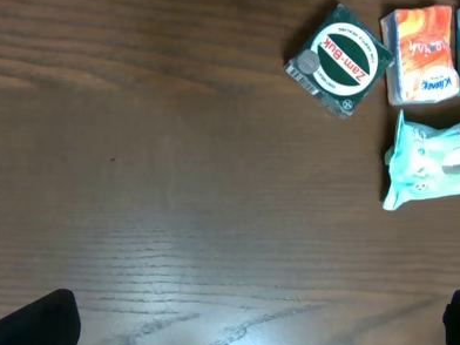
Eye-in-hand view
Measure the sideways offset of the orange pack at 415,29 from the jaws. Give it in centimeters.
right 12.4cm

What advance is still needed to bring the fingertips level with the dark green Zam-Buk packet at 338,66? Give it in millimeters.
approx. 234mm

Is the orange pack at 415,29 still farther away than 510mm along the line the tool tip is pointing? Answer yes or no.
no

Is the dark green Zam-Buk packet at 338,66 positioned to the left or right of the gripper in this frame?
right

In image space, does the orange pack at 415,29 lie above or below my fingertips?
above

